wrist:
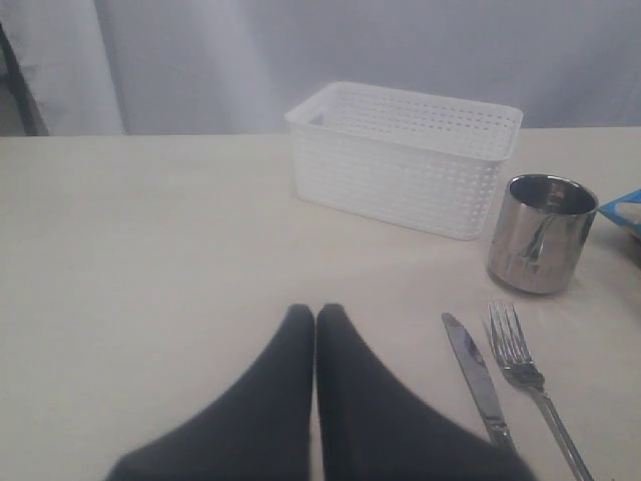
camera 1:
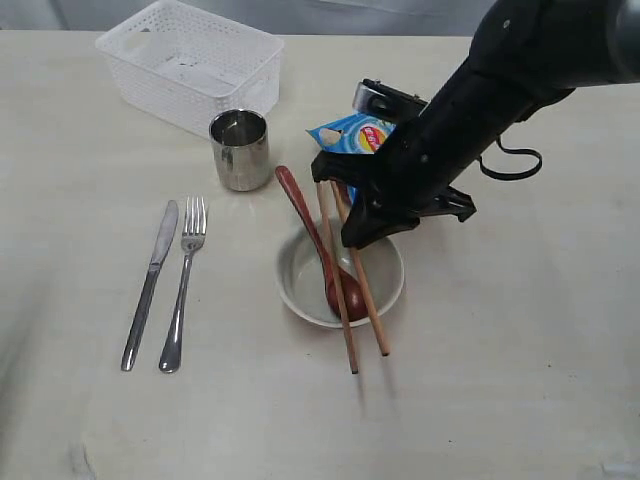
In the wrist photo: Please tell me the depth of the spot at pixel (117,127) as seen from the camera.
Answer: 0.805 m.
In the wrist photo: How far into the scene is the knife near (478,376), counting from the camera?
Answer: 0.340 m.
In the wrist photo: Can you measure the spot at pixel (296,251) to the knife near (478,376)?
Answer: 0.193 m.
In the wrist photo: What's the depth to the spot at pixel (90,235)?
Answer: 0.480 m.
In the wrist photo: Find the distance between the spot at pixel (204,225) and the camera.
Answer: 0.496 m.
